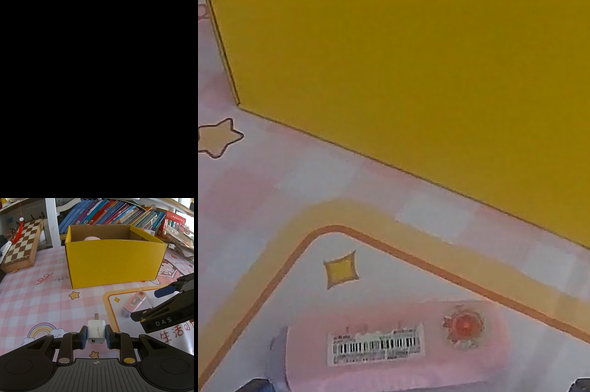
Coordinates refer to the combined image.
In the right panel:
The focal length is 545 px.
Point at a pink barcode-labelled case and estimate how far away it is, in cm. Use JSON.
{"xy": [398, 352], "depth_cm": 15.9}
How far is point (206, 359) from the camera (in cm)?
17.6
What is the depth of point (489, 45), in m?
0.151
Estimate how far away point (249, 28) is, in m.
0.196
